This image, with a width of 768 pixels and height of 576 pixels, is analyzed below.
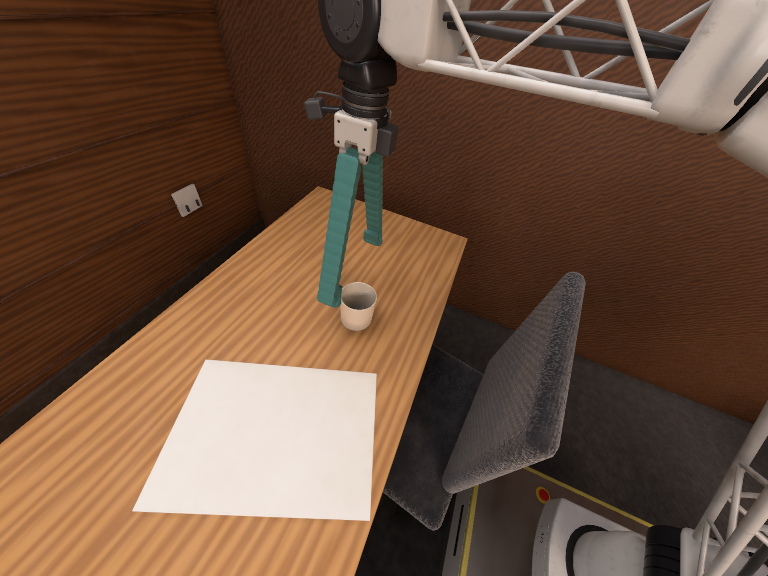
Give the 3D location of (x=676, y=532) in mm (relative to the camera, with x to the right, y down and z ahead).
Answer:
(554, 463, 537)

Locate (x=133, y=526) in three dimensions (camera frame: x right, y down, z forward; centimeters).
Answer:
(-36.8, 35.1, 41.7)

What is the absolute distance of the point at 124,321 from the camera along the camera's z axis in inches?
52.63

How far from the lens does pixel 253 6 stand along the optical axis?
3.730ft

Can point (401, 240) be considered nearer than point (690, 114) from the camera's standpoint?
No

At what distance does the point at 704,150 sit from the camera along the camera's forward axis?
92.3 cm

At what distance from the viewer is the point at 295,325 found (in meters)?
0.676

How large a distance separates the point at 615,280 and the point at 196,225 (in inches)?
82.91

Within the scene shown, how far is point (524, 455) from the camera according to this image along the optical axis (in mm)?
430

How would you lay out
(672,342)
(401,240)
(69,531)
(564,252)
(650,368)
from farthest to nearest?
1. (650,368)
2. (672,342)
3. (564,252)
4. (401,240)
5. (69,531)

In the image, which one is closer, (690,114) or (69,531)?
(690,114)

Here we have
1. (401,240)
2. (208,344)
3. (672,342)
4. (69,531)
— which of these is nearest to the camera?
(69,531)

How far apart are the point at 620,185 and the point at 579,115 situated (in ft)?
1.031

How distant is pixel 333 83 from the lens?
47.86 inches

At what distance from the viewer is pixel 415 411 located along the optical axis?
86.7cm

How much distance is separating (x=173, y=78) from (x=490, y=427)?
5.460 feet

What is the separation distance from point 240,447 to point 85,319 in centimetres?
120.9

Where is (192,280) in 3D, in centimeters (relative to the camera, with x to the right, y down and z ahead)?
(-108.1, -4.2, 160.1)

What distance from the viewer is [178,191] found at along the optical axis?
4.367ft

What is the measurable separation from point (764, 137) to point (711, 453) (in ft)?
6.880

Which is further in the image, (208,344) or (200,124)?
(200,124)

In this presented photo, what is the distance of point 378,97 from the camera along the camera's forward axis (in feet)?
1.208

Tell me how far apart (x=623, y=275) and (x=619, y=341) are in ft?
1.520
